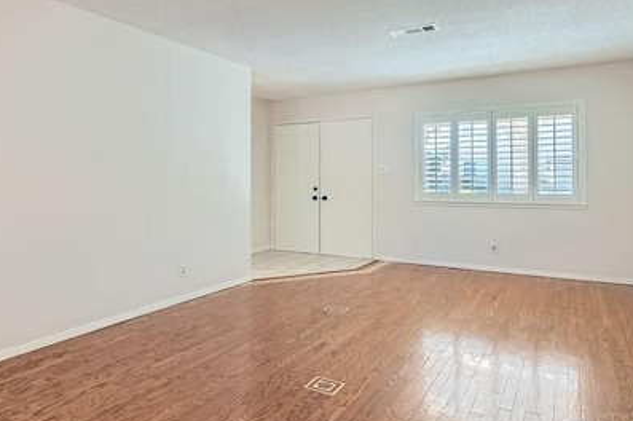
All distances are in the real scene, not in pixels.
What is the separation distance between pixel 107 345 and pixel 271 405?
1511mm

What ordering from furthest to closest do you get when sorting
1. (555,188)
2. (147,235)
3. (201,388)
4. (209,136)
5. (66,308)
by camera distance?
1. (555,188)
2. (209,136)
3. (147,235)
4. (66,308)
5. (201,388)

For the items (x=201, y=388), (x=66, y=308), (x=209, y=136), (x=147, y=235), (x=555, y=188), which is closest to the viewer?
(x=201, y=388)

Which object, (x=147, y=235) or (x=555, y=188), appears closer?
(x=147, y=235)

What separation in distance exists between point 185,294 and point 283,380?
215 centimetres

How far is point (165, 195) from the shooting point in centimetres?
456

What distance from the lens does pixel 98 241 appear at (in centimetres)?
384

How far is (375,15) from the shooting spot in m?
3.97

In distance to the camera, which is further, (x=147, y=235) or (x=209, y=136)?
(x=209, y=136)

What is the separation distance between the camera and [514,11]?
4.05 meters

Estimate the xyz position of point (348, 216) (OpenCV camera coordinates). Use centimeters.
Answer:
(44, 7, 766)

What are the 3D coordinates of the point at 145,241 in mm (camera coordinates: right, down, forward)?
(-1566, 284, 4348)

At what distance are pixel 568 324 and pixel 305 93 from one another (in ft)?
15.3

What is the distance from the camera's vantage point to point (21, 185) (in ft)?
10.4

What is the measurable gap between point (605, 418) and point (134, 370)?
262cm

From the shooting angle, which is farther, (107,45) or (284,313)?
(284,313)

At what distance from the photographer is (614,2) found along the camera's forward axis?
395 cm

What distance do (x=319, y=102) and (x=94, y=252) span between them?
188 inches

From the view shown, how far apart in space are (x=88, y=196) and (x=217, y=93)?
2.09m

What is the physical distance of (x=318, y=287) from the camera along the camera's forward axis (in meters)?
5.62

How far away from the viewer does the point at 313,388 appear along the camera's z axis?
299 cm

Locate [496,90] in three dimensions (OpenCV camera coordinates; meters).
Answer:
(2.25, -1.56, 6.58)

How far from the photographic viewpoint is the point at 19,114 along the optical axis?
314cm
